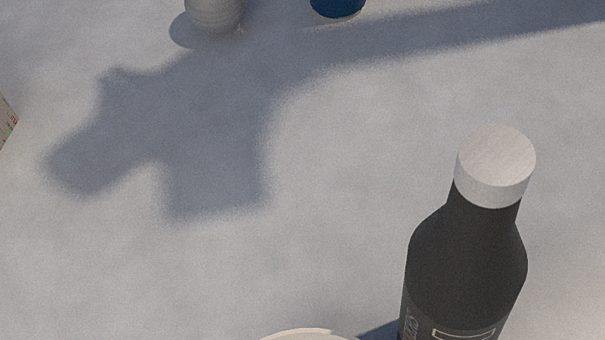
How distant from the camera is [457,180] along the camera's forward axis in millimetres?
285

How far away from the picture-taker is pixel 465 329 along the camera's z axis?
0.356 meters

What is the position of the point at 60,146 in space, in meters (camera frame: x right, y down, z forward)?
(-0.205, -0.020, 0.586)

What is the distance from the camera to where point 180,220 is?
21.16 inches

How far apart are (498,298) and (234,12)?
1.233 feet

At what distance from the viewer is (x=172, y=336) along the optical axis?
48.6 cm

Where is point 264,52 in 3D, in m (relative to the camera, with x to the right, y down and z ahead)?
(-0.035, -0.106, 0.628)

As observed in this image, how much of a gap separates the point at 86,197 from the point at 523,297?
1.122 feet

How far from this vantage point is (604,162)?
539 millimetres

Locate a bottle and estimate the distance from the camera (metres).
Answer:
(467, 255), 0.315 metres

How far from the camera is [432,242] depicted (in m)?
0.330

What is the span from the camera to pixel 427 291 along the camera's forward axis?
0.342 meters

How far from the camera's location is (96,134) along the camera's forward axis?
1.935 feet

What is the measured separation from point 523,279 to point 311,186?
23.2 centimetres

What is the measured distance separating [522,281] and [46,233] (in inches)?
14.44
